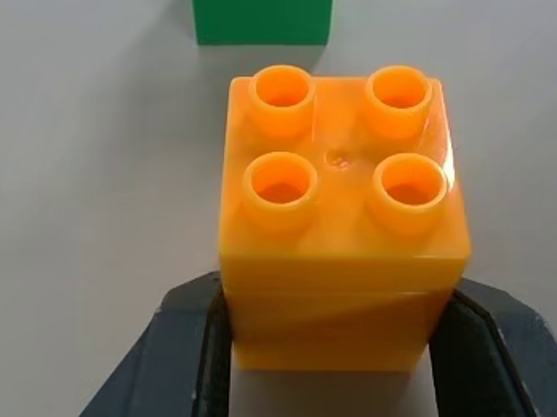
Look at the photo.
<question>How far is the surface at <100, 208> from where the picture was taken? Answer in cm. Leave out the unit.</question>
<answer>12.3</answer>
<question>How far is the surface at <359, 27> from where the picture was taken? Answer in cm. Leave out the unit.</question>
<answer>15.1</answer>
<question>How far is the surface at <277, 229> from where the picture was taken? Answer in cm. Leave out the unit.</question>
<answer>7.6</answer>
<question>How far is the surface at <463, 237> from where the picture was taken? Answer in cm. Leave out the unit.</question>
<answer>7.6</answer>
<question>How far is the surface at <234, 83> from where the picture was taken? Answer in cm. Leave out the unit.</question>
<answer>9.1</answer>
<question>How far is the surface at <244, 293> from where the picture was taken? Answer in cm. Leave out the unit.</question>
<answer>8.2</answer>
